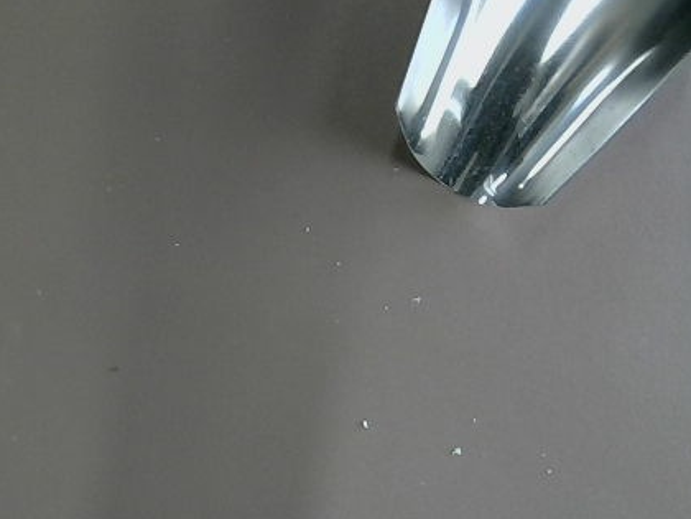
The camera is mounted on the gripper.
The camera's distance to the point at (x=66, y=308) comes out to 32 cm.
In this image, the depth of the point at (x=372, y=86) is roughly 31 cm.
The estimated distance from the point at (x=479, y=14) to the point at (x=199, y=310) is 16 cm.
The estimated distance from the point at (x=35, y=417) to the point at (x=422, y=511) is 17 cm.
